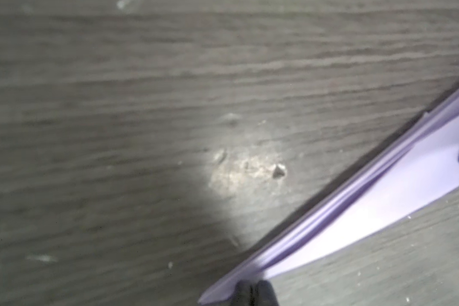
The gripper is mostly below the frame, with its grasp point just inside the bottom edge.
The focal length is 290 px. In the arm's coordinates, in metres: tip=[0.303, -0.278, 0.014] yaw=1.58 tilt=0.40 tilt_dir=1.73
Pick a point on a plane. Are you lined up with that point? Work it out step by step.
Plane: pixel (406, 179)
Where the gripper would land: (242, 293)
Gap right in the image: about 0.064 m
Gap up in the image: about 0.028 m
Image right, in the arm's axes = (cos(yaw), sin(yaw)) = (cos(1.58), sin(1.58)) = (-0.009, 1.000)
Image up, in the arm's axes = (-sin(yaw), cos(yaw)) = (-1.000, -0.009)
Move = gap right * image right + gap up * image up = 0.064 * (-0.009, 1.000) + 0.028 * (-1.000, -0.009) = (-0.029, 0.064) m
Target = tip + move = (0.303, -0.278) + (-0.029, 0.064) = (0.274, -0.214) m
Length of the move = sqrt((-0.029)^2 + 0.064^2) = 0.070 m
Lined up (within 0.02 m)? 0.070 >= 0.02, so no
